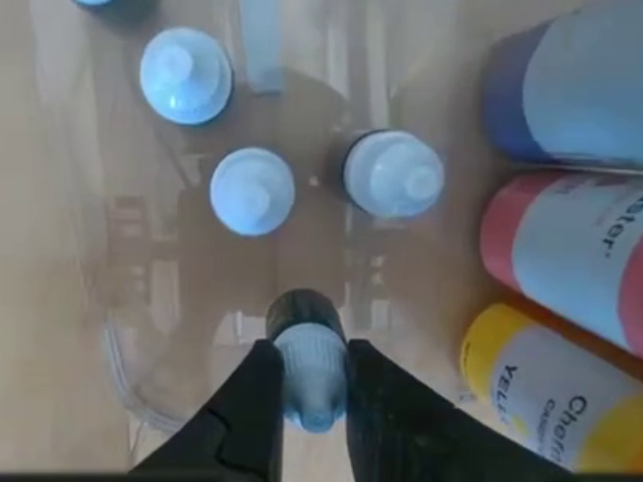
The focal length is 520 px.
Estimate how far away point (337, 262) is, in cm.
13.6
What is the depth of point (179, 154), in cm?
12.9
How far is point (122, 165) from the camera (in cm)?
13.0
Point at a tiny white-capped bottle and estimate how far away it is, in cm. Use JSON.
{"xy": [252, 177], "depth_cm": 9.9}
